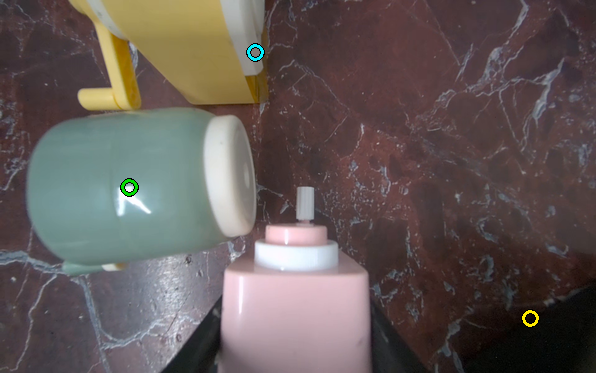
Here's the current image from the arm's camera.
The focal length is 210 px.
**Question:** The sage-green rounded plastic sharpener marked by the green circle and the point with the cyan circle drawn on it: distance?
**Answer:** It comes to 0.085 m.

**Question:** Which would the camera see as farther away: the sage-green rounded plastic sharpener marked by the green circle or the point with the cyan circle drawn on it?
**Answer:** The point with the cyan circle drawn on it, it's more distant.

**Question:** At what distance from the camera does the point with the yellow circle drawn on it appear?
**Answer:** 0.141 m, roughly.

